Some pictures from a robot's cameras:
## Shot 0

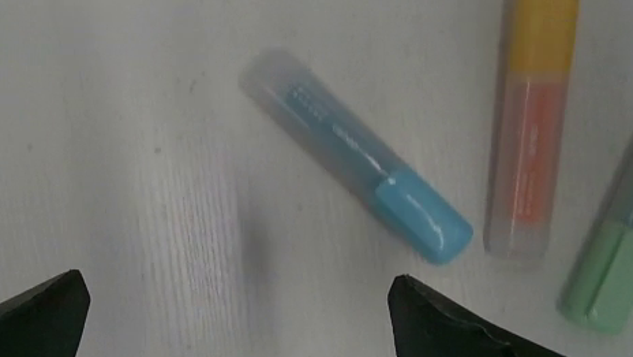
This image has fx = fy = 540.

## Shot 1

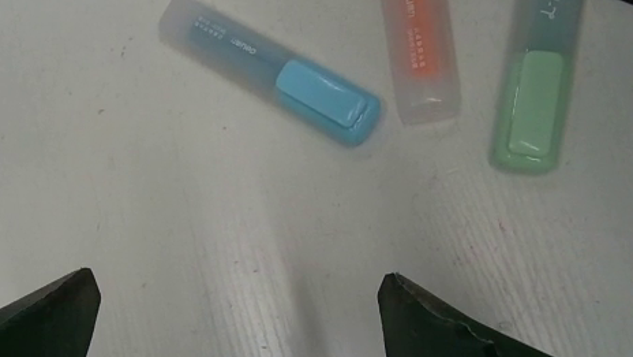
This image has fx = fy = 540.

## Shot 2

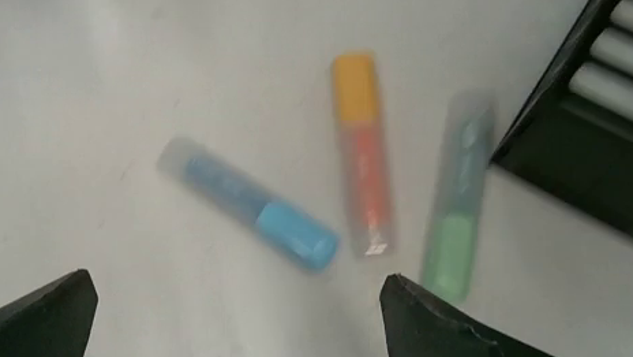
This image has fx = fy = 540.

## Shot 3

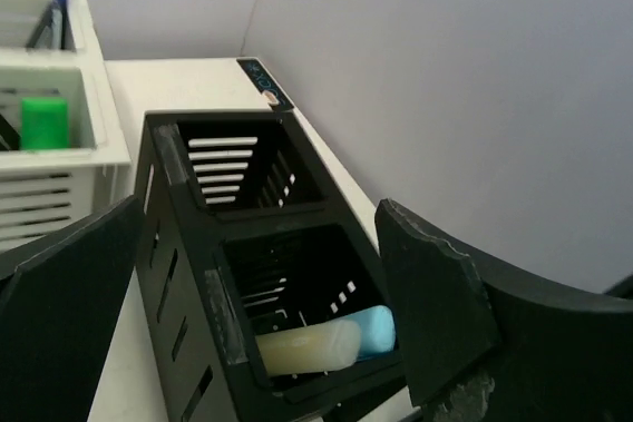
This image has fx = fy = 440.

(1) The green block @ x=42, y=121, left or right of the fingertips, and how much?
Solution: left by 5.3 inches
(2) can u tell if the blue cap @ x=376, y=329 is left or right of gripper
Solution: right
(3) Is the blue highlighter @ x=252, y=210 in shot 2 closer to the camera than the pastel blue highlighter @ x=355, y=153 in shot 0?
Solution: no
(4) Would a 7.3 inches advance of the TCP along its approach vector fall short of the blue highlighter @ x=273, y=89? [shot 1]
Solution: no
